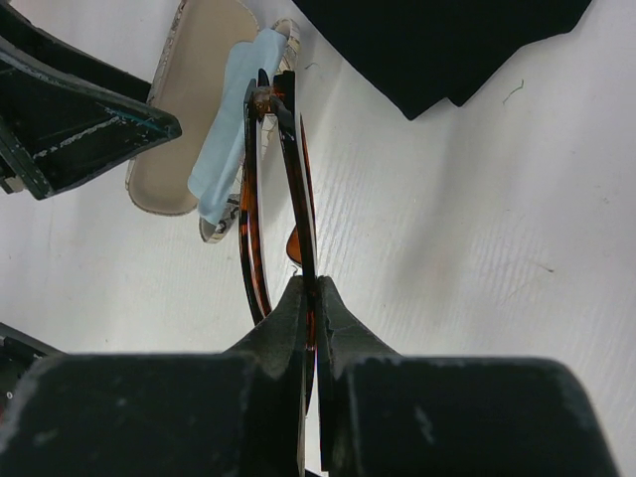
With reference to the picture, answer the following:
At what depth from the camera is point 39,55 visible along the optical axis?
0.726 feet

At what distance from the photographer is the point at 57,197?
14.65 inches

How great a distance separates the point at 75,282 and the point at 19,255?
0.267 feet

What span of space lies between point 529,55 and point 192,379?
0.877 feet

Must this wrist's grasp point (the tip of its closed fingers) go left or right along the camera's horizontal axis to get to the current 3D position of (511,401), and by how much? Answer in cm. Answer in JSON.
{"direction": "right", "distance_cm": 1.8}

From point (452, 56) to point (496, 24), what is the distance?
0.027 m

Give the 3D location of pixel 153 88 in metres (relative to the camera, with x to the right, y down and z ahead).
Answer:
(-0.110, -0.101, 0.257)

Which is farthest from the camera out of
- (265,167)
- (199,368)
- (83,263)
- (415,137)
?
(83,263)

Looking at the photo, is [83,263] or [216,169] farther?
[83,263]

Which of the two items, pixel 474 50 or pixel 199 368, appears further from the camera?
pixel 474 50

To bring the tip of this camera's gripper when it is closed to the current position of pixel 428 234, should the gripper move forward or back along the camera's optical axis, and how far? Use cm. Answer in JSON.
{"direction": "forward", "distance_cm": 10.9}

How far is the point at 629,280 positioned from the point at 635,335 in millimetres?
33

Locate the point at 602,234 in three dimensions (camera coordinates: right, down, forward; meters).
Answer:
(0.167, -0.003, 0.225)

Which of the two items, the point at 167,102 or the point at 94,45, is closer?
the point at 167,102

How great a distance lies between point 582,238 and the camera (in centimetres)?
22.9

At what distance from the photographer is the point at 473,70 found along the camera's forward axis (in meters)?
0.221

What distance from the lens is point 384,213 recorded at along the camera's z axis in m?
0.267

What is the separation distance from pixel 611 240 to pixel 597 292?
0.104 ft

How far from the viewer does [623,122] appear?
0.216 metres

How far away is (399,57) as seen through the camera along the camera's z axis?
9.34 inches

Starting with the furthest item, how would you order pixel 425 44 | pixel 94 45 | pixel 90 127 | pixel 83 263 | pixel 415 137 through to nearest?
1. pixel 83 263
2. pixel 94 45
3. pixel 415 137
4. pixel 425 44
5. pixel 90 127

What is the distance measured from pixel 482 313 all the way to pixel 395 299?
0.057 m

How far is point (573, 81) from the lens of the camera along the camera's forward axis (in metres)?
0.222

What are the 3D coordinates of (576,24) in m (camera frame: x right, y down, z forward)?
(0.148, -0.123, 0.219)

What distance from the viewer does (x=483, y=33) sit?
218mm

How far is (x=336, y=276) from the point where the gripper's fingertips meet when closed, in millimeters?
136

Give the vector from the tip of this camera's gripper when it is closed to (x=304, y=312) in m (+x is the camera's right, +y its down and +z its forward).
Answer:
(-0.002, 0.003, -0.044)
